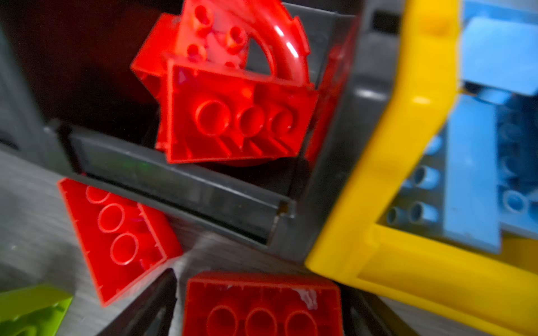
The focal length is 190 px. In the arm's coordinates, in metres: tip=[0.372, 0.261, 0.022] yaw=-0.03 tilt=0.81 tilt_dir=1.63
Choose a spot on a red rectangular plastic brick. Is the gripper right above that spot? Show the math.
Red rectangular plastic brick: pixel (234, 303)
Spot straight below the gripper: (255, 276)
Error right in the image ≈ -0.007 m
Error up in the image ≈ -0.006 m
Image right, in the arm's axes = (cos(yaw), sin(yaw)) = (cos(-0.03), sin(-0.03)) = (1.000, -0.030)
Image up, in the arm's axes = (-sin(yaw), cos(yaw)) = (0.030, 1.000)
Move = error right × image right + error up × image up = -0.007 × (1.000, -0.030) + (-0.006) × (0.030, 1.000) = (-0.007, -0.006) m
Target = tip + move = (0.372, 0.261) + (-0.007, -0.006) = (0.365, 0.255) m
Length of the move = √((-0.007)² + (-0.006)²) = 0.009 m
Lined up (within 0.02 m)? 0.009 < 0.02, so yes
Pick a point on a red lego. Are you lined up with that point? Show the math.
Red lego: pixel (127, 239)
Spot straight below the gripper: (255, 276)
Error right in the image ≈ -0.062 m
Error up in the image ≈ 0.016 m
Image right, in the arm's axes = (cos(yaw), sin(yaw)) = (cos(-0.03), sin(-0.03)) = (1.000, -0.030)
Image up, in the arm's axes = (-sin(yaw), cos(yaw)) = (0.030, 1.000)
Move = error right × image right + error up × image up = -0.062 × (1.000, -0.030) + 0.016 × (0.030, 1.000) = (-0.062, 0.018) m
Target = tip + move = (0.372, 0.261) + (-0.062, 0.018) = (0.310, 0.279) m
Length of the move = √((-0.062)² + 0.018²) = 0.065 m
Lined up (within 0.02 m)? 0.065 ≥ 0.02, so no
